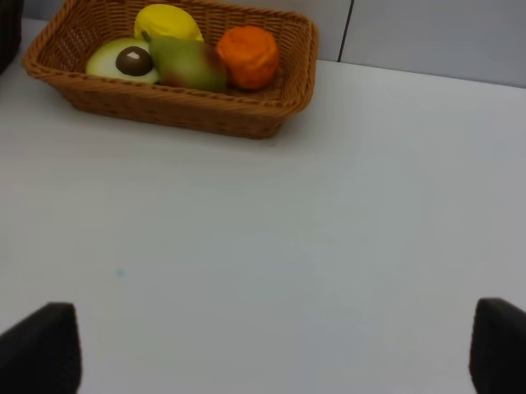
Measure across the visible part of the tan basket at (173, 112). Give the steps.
Real size ≈ 29.7 cm
Edges: (34, 40), (315, 81)
Size in the image = √((315 − 34)² + (81 − 40)²) = 284 px
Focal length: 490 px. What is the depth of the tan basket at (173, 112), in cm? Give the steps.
Depth = focal length × real size / size in the image = 490 × 29.7 / 284 = 51.2 cm
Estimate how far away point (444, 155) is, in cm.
56.1
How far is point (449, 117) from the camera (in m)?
0.609
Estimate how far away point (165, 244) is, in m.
0.448
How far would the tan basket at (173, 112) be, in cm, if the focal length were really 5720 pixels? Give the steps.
Depth = focal length × real size / size in the image = 5720 × 29.7 / 284 = 598.2 cm
